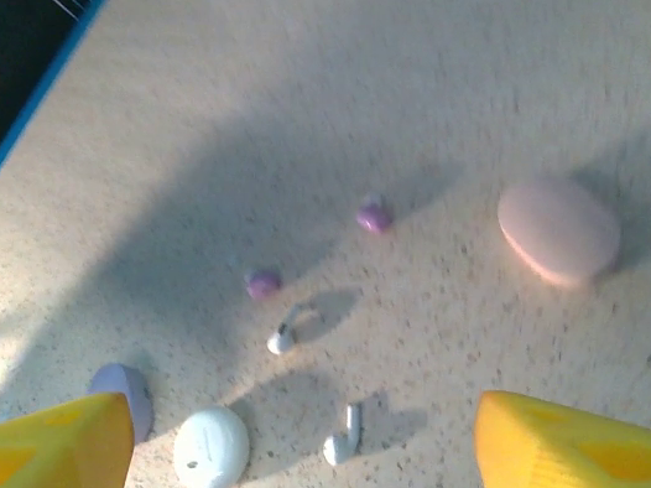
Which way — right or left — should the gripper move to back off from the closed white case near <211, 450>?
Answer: Right
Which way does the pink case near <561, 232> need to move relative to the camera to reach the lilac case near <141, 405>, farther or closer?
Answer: Farther
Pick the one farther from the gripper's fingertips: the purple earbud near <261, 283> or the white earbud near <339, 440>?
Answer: The purple earbud
